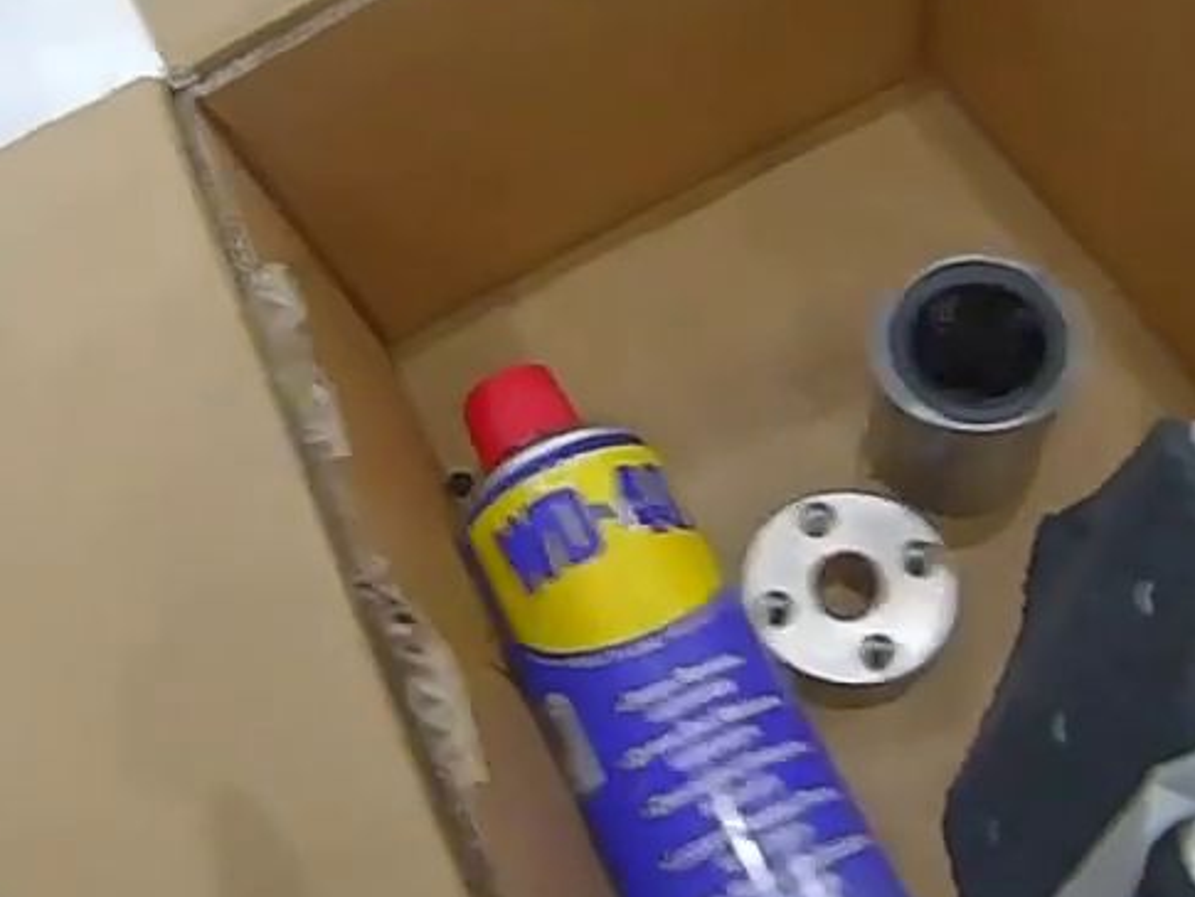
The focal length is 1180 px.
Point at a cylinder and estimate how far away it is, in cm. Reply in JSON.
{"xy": [974, 351], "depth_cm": 32.0}
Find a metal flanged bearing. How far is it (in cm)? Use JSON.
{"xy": [843, 577], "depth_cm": 34.7}
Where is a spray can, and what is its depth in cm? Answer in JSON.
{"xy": [757, 883], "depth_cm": 27.2}
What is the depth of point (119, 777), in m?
0.224
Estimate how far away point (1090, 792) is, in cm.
7.8
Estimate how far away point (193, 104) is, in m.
0.304
